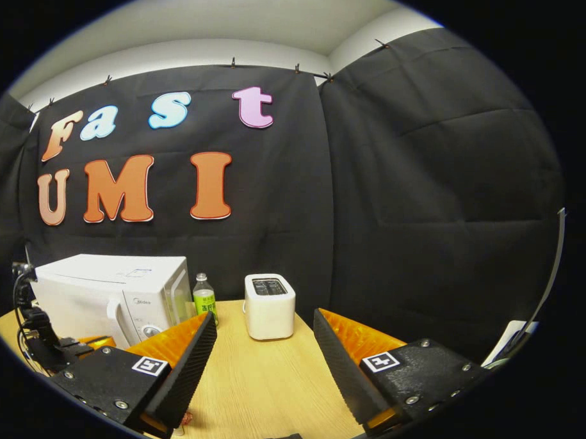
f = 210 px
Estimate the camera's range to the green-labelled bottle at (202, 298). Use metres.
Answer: I'd say 0.492 m.
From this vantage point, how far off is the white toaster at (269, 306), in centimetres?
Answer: 46.2 cm from the camera.
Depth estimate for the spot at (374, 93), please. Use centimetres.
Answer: It's 77.1 cm away.
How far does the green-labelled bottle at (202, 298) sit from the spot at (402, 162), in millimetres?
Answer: Straight line: 877 mm.
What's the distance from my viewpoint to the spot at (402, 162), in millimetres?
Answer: Approximately 706 mm.
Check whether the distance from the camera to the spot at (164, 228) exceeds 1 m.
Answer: No
